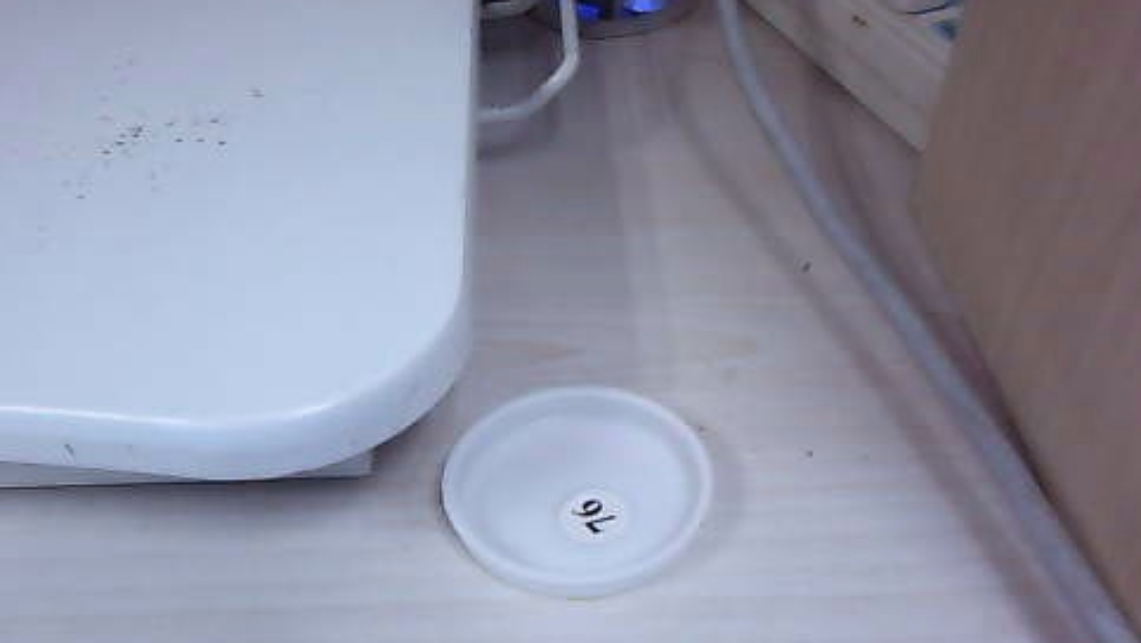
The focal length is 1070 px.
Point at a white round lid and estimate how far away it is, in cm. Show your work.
Location: (575, 492)
Opposite edges: (440, 490), (714, 490)
Span in the image = 714 - 440 = 274 px
Actual span ≈ 7.0 cm
Depth = focal length * actual span / span in the image = 1070 * 7.0 / 274 = 27.3 cm
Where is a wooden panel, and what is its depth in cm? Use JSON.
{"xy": [1066, 223], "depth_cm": 25.1}
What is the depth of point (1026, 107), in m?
0.268
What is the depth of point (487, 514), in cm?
27.8
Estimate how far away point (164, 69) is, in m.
0.347
